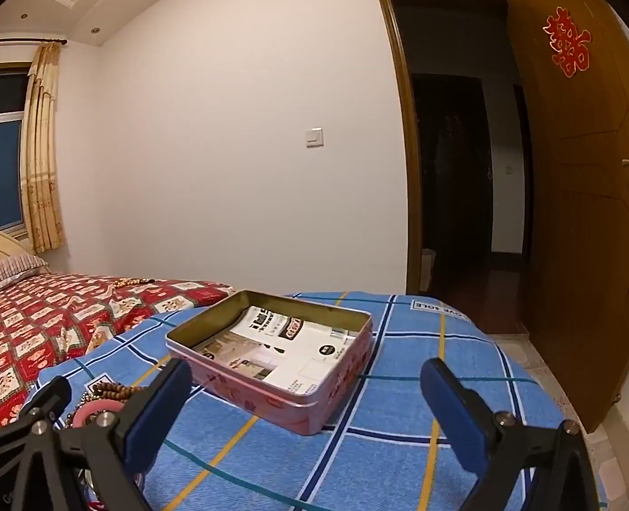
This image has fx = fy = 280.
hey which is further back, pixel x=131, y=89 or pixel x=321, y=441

Pixel x=131, y=89 is further away.

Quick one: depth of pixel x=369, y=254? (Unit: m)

It's 1.35 m away.

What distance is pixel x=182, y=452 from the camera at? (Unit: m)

Looks like 0.16 m.

